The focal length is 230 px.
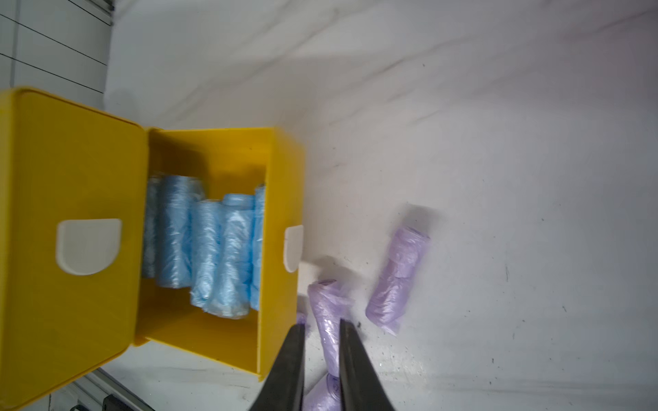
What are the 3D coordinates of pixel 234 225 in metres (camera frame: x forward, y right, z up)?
(0.212, -0.080, -0.017)

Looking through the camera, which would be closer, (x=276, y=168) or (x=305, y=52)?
(x=276, y=168)

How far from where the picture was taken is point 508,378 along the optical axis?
23.5 centimetres

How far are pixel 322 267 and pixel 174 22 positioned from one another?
0.49m

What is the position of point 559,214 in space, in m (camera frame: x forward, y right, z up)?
(0.227, 0.235, -0.008)

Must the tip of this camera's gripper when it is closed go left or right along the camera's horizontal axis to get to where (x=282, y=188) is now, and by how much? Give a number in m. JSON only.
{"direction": "left", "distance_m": 0.033}

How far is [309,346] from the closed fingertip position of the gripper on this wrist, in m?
0.25

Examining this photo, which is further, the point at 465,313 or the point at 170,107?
the point at 170,107

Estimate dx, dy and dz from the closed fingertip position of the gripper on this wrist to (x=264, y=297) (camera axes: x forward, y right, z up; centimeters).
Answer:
(7.9, -4.4, -1.4)

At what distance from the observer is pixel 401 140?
27.8 centimetres

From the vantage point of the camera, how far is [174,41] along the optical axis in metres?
0.42

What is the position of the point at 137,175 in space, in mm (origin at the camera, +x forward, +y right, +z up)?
(193, -155, 24)

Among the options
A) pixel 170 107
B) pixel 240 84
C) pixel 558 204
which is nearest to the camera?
pixel 558 204

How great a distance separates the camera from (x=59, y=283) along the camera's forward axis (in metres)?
0.15

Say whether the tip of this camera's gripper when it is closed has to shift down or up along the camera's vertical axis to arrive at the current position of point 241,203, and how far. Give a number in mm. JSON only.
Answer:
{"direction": "up", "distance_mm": 53}

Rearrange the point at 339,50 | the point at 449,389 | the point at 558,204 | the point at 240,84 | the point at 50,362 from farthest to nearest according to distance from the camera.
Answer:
the point at 240,84
the point at 339,50
the point at 449,389
the point at 558,204
the point at 50,362

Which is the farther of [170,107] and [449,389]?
[170,107]

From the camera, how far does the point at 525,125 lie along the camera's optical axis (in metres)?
0.24

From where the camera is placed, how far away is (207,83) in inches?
15.28

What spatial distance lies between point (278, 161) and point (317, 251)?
15.8 centimetres

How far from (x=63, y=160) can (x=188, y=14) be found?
396mm

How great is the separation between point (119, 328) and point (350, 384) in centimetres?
22.0

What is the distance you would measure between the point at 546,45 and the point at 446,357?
0.32 metres

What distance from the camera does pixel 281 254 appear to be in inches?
7.67

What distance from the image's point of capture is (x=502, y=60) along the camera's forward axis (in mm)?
248

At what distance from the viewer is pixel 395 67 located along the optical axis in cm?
28.4

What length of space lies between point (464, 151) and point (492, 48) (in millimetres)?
108
